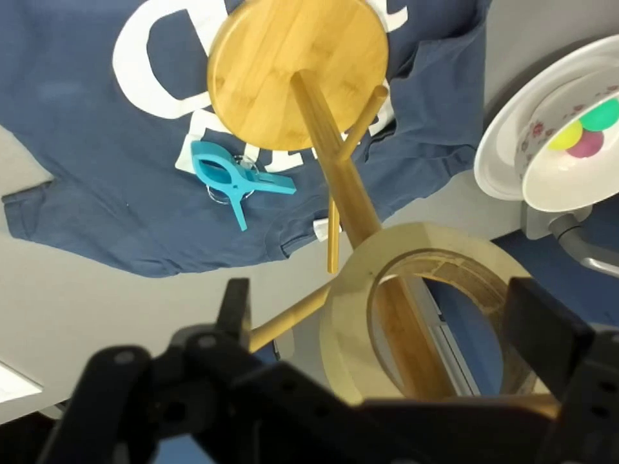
Between pixel (201, 375) and pixel (273, 98), the more distant from the lens is pixel (273, 98).
The distance between the lens and pixel (561, 48) is 480 millimeters.
Between pixel (527, 44) and pixel (216, 258), the one more in the foreground is pixel (527, 44).
Pixel (494, 193) is at a depth of 600 millimeters.
Pixel (526, 339) sits 149 millimeters from the camera.
The actual distance between pixel (273, 98) and pixel (526, 339) is close to 335 millimeters.
The straight-line distance between pixel (494, 193) and pixel (561, 48) is 180 millimeters.
